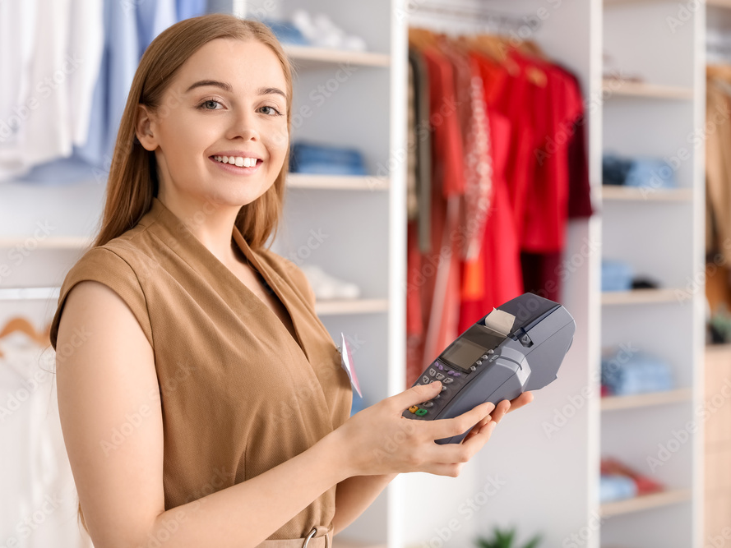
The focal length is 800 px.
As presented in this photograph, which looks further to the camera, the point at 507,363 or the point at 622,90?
the point at 622,90

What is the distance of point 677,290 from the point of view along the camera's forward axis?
10.3 feet

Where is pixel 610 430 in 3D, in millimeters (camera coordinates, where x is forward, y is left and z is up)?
(3380, -1034, -663)

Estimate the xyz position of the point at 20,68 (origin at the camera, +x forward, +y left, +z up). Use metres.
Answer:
(1.98, 0.86, 0.51)

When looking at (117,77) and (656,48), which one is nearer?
(117,77)

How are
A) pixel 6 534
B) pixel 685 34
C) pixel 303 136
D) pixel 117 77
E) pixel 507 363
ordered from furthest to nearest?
pixel 685 34 → pixel 303 136 → pixel 117 77 → pixel 6 534 → pixel 507 363

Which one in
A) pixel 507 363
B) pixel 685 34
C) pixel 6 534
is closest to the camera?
pixel 507 363

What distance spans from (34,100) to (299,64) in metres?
0.77

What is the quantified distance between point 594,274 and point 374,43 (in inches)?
44.4

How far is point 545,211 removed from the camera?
279 cm

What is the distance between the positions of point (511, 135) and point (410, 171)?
1.50 ft

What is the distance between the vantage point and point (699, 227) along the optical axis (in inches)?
123

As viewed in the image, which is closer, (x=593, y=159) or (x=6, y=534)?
(x=6, y=534)

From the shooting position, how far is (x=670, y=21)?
3159mm

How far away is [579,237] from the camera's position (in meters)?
2.86

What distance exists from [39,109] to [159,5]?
1.34ft

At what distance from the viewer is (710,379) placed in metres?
3.24

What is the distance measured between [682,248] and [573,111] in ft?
2.64

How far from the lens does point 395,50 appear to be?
238 cm

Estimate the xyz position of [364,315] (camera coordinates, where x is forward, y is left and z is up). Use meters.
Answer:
(2.45, 0.00, -0.13)

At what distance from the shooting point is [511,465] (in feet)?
10.0

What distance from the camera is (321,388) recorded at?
1.06 m

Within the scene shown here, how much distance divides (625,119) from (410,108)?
122 centimetres
